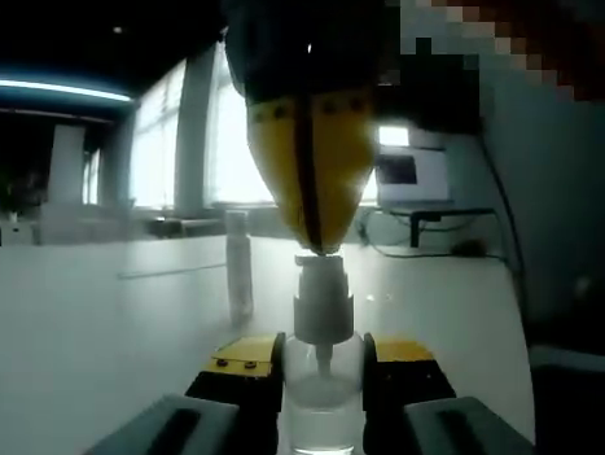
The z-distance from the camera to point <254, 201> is 197 centimeters.
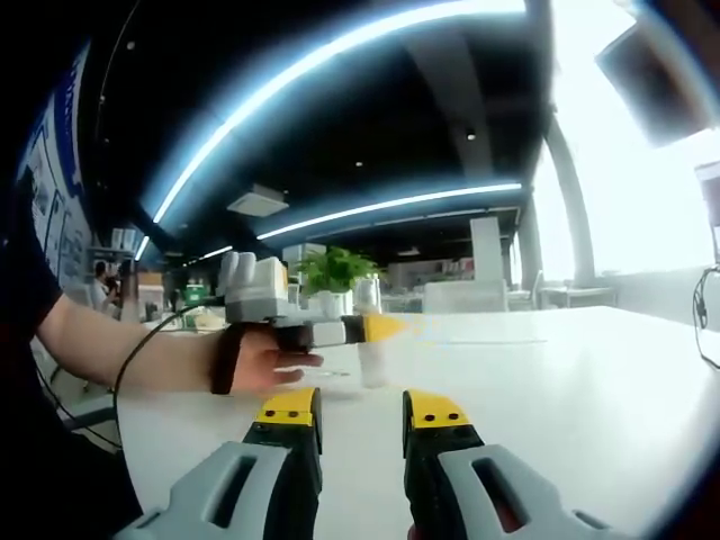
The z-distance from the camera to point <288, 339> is 21 centimeters.
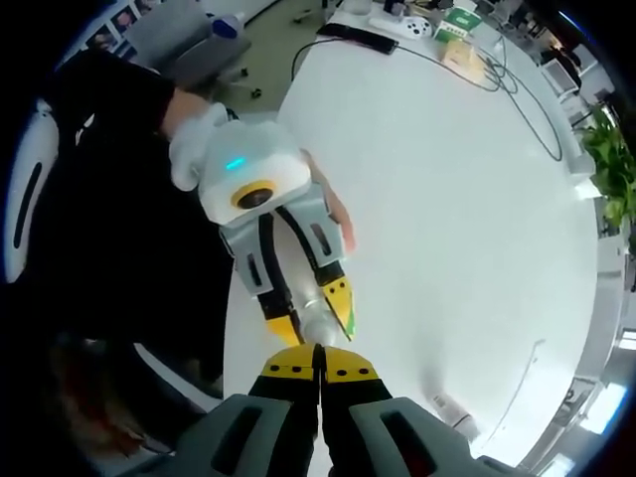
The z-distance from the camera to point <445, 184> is 25 centimeters.
